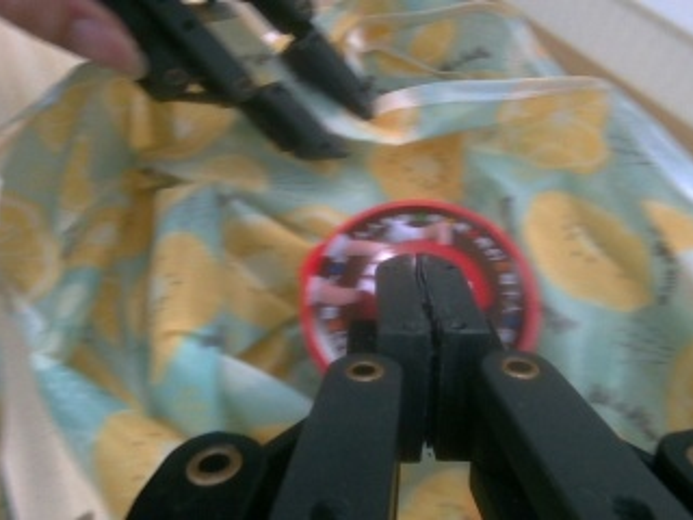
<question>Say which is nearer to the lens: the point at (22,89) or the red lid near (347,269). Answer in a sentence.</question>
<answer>Looking at the point at (22,89) and the red lid near (347,269), the camera sits closer to the red lid near (347,269).</answer>
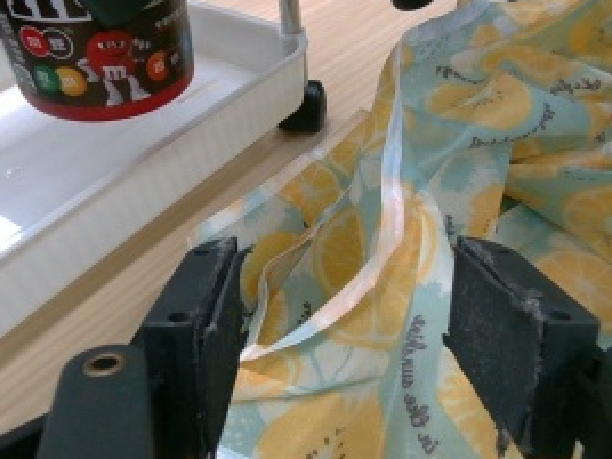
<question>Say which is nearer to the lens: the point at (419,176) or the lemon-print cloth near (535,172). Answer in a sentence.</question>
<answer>Looking at the point at (419,176) and the lemon-print cloth near (535,172), the camera sits closer to the point at (419,176).</answer>
